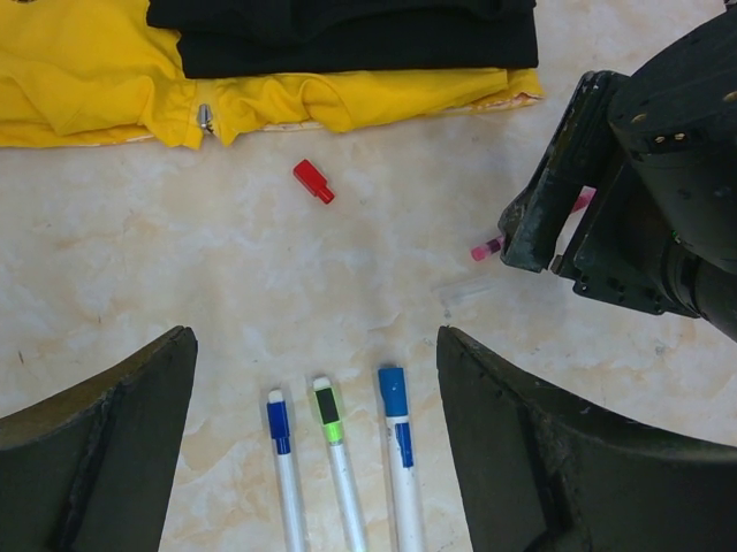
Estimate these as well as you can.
<question>Determine the axial distance between the fingertips and the blue-capped pen located at x=275, y=399.
[A] 1.3 in
[B] 2.6 in
[C] 0.6 in
[D] 5.2 in</question>
<answer>[B]</answer>
<question>In gripper-forward terms, how far away is the red cap from the tips?
[A] 14.1 in
[B] 7.8 in</question>
<answer>[B]</answer>
